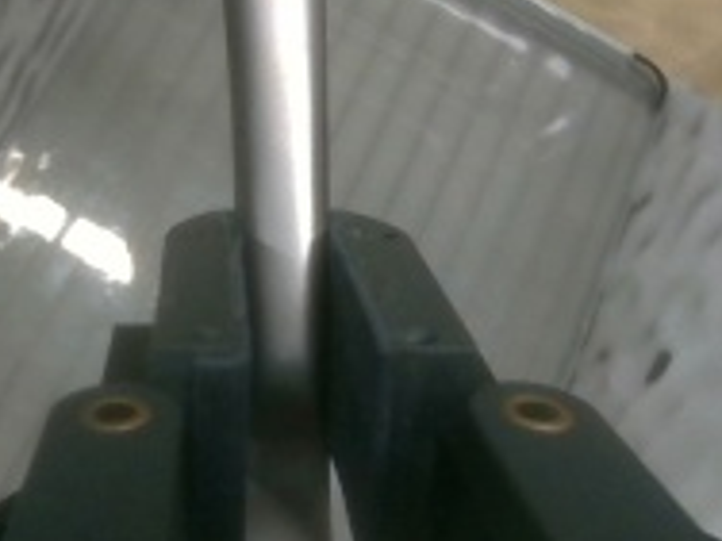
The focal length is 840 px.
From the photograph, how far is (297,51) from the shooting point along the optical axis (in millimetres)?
84

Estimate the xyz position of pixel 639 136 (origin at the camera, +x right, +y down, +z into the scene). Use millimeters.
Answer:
(75, -37, 245)

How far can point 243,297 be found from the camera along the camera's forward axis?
8.0 centimetres

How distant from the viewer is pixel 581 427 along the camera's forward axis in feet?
0.235

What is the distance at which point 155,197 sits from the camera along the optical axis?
0.198 meters

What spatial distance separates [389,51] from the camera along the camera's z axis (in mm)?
226

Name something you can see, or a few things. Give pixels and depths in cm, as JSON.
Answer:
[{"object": "metal utensil", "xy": [266, 51], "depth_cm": 8.4}]

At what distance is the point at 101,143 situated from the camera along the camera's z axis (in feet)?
0.641

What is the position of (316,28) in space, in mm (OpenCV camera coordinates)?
(-5, -25, 85)

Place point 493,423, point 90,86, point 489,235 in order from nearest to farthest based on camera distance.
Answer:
point 493,423
point 90,86
point 489,235

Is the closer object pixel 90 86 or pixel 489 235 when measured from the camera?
pixel 90 86

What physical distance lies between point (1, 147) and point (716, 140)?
17.2 cm

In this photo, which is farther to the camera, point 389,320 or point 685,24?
point 685,24

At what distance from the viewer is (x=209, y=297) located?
0.259 ft

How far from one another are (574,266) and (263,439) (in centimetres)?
15.7

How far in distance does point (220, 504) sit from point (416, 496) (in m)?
0.017

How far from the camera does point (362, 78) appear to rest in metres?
0.222
